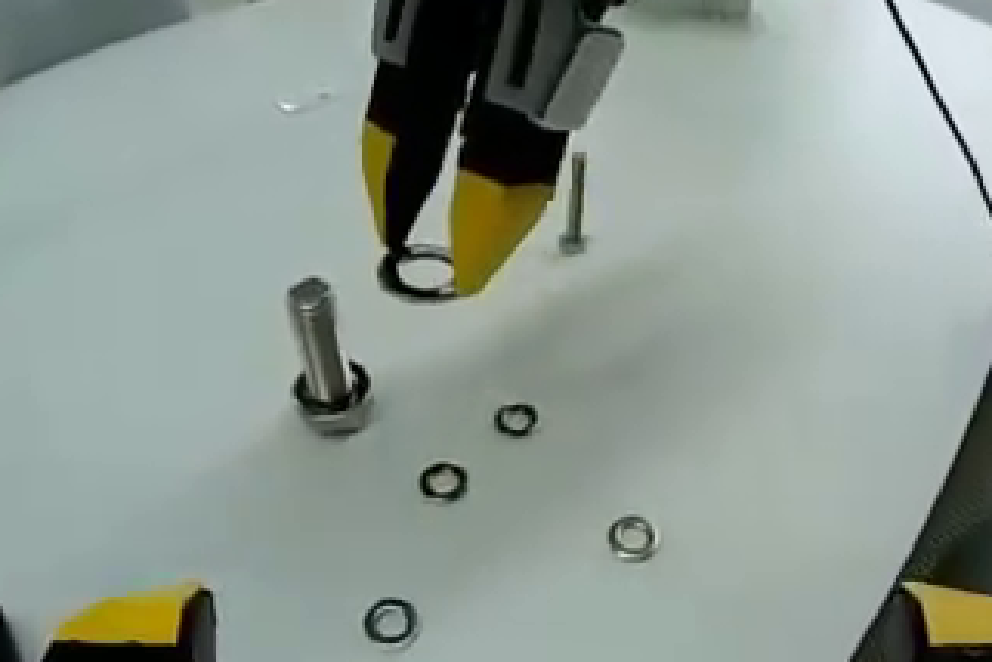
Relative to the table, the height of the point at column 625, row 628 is 0 mm.
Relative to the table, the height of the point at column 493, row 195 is 121 mm.
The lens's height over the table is 216 mm.
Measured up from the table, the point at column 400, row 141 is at 123 mm.
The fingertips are 98 mm off the table.
